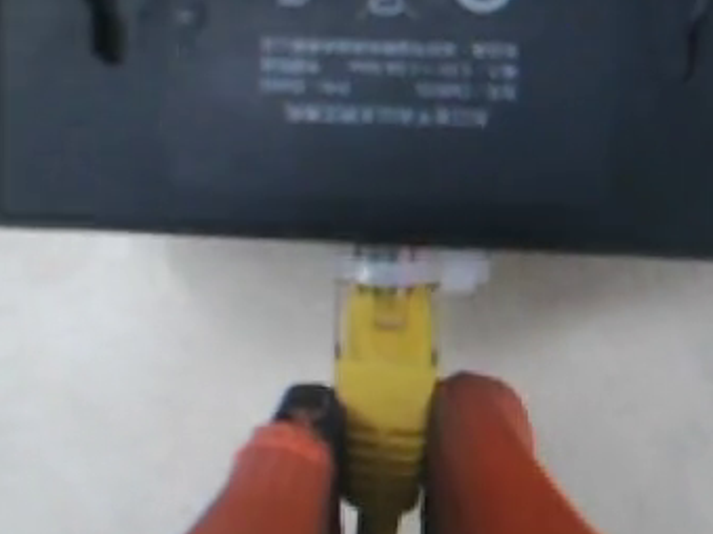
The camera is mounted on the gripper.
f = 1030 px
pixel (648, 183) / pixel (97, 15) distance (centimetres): 5.4
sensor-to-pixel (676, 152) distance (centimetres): 9.5
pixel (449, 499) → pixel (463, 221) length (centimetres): 2.6
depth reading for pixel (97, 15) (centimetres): 9.8
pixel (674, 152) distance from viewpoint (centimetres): 9.5
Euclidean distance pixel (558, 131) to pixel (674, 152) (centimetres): 1.1
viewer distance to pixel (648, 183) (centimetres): 9.6
